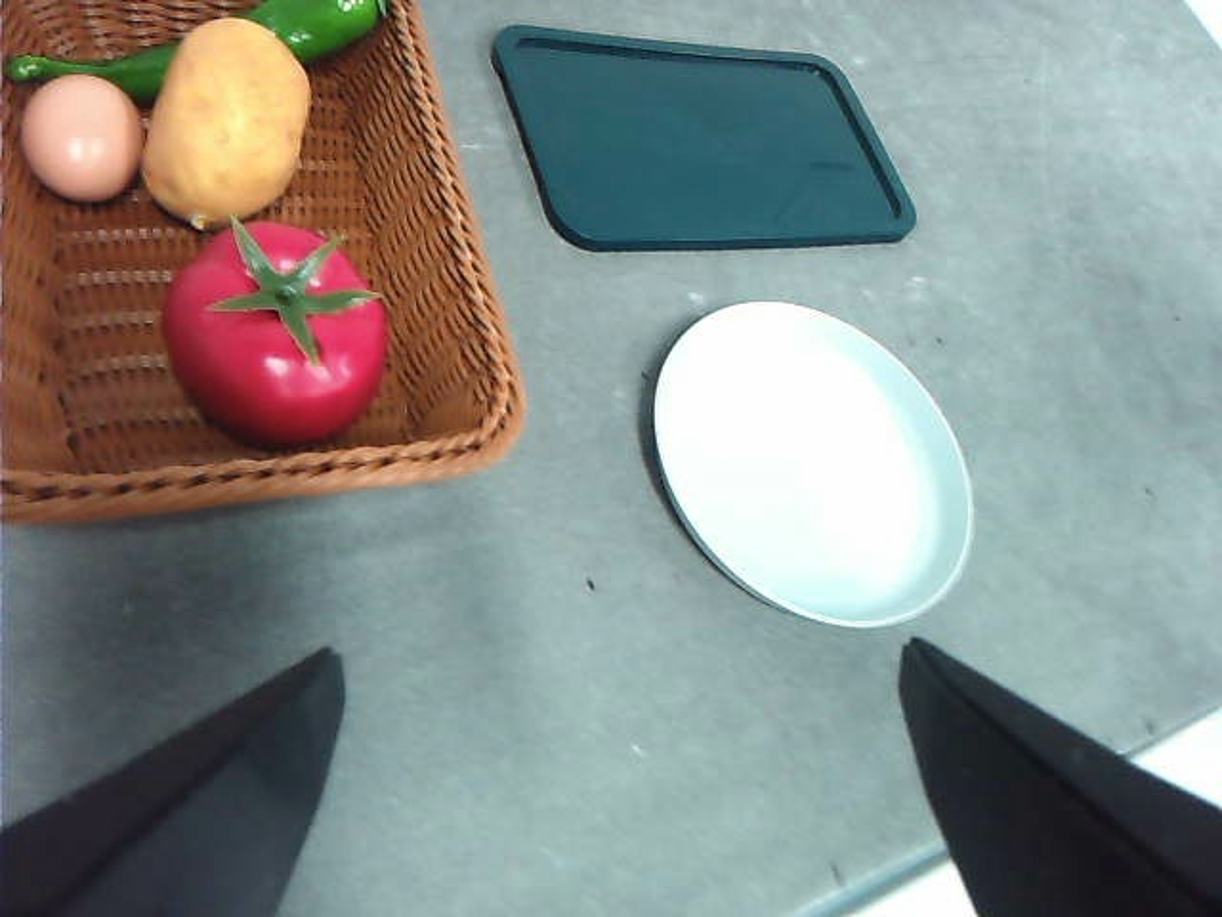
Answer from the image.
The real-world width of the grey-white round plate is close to nineteen centimetres.
